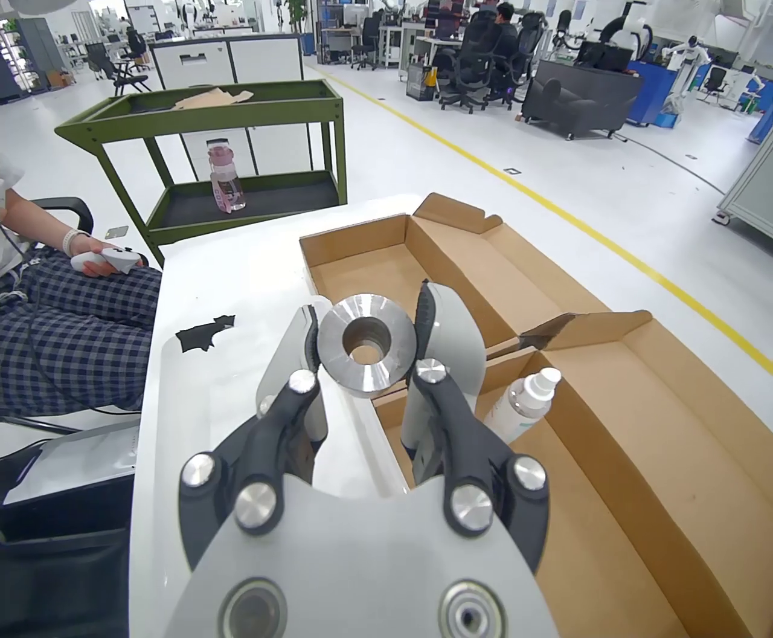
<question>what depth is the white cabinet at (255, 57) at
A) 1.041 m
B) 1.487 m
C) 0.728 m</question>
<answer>B</answer>
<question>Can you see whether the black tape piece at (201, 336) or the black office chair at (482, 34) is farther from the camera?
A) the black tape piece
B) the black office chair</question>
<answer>B</answer>
